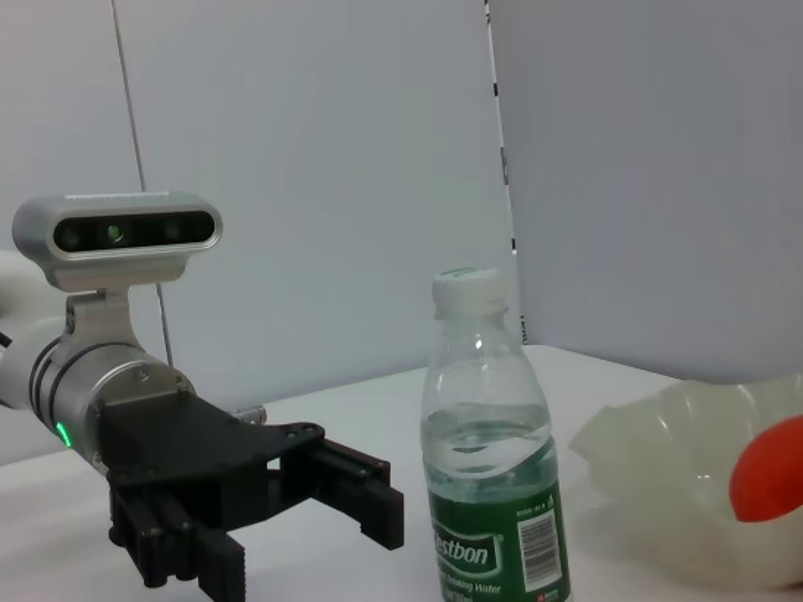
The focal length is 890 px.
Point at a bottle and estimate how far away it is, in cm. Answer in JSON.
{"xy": [493, 457], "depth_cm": 38.1}
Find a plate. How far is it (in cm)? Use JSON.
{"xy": [677, 461], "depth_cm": 55.4}
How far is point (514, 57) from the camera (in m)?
0.972
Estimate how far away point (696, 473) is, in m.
0.551
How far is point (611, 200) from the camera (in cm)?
87.7
